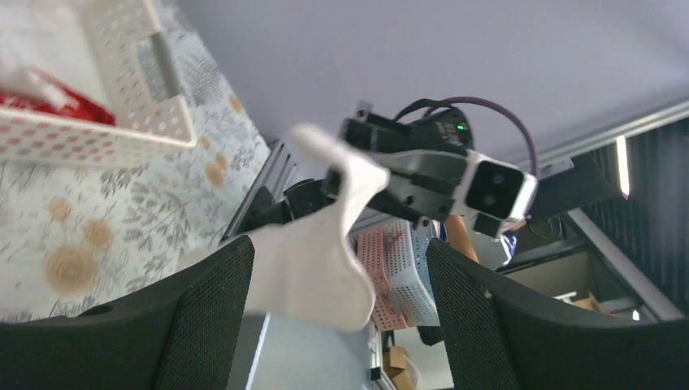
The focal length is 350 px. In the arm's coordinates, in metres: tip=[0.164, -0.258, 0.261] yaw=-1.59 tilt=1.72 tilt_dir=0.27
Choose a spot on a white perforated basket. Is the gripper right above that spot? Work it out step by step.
White perforated basket: at (41, 137)
Where the gripper would land: left of the picture
Gap right in the picture ≈ -0.101 m (as if seen from straight overhead; perspective puts the point's pixel right of the landing spot)
Gap up in the picture ≈ 0.122 m
Picture right, in the arm's axes = (cos(yaw), sin(yaw)) = (cos(-1.59), sin(-1.59)) = (-0.019, -1.000)
Picture up, in the arm's axes = (-sin(yaw), cos(yaw)) = (1.000, -0.019)
Move = gap right × picture right + gap up × picture up = -0.101 × (-0.019, -1.000) + 0.122 × (1.000, -0.019) = (0.124, 0.099) m
Target = tip + move = (0.164, -0.258) + (0.124, 0.099) = (0.288, -0.159) m
Length of the move = √(0.124² + 0.099²) = 0.159 m
Lined up (within 0.02 m)? 0.159 ≥ 0.02, so no
